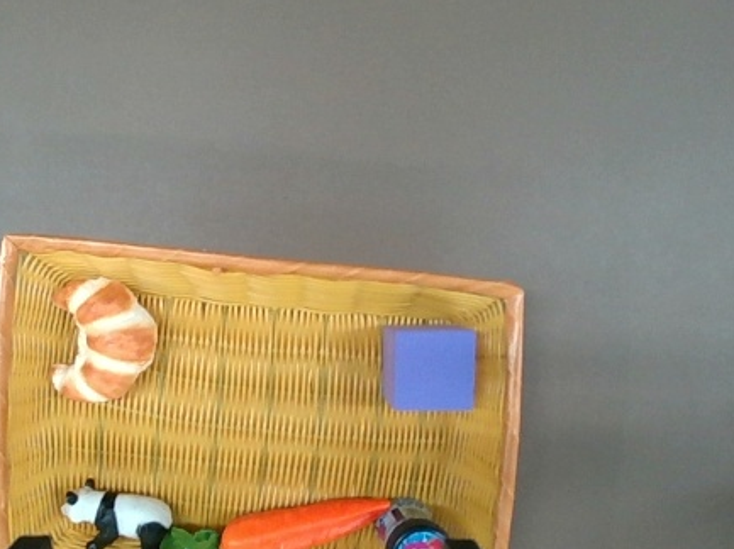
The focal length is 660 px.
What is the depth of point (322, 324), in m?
0.552
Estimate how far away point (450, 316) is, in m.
0.532
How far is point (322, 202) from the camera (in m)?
0.548
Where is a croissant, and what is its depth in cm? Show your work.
Pixel: (116, 329)
Edges: (103, 402), (106, 278)
Apparent size = sqrt((106 - 103)^2 + (402 - 278)^2) = 124 px
Physical size ≈ 9.7 cm
Depth = focal length * physical size / apparent size = 660 * 9.7 / 124 = 51.6 cm
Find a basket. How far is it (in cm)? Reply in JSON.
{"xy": [255, 414], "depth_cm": 55.6}
